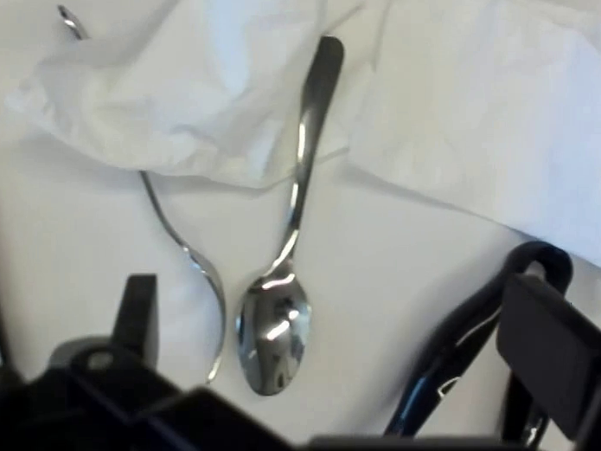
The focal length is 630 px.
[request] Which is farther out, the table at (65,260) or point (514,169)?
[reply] Point (514,169)
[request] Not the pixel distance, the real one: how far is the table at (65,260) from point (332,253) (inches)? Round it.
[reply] 5 inches
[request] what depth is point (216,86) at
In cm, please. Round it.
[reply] 28 centimetres
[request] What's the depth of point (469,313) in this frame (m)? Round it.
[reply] 0.35 metres
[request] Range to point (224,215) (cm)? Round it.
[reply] 32 centimetres
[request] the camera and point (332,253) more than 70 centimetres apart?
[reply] No
